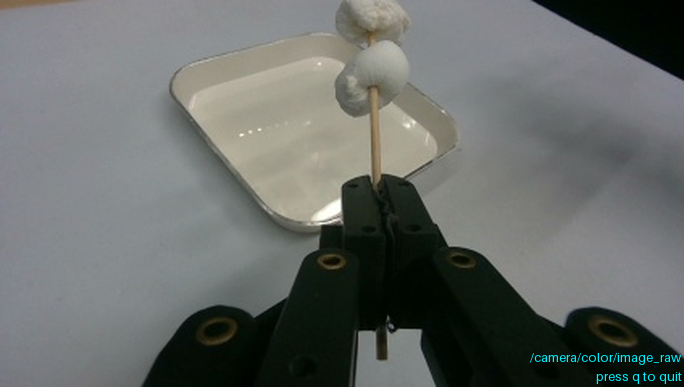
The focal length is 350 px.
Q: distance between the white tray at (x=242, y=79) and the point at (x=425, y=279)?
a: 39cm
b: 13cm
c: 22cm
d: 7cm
c
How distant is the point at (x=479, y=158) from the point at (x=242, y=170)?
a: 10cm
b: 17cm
b
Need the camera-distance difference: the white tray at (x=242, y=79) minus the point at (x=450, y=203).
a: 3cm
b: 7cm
a
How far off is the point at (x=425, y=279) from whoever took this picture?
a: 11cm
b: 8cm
b
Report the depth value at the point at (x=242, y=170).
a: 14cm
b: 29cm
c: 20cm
c
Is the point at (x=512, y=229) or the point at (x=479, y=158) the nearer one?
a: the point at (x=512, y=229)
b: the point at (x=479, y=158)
a
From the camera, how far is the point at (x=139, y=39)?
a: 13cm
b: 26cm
b
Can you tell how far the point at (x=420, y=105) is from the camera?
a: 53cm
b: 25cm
b
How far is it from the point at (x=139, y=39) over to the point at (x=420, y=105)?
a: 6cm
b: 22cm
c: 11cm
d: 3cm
b
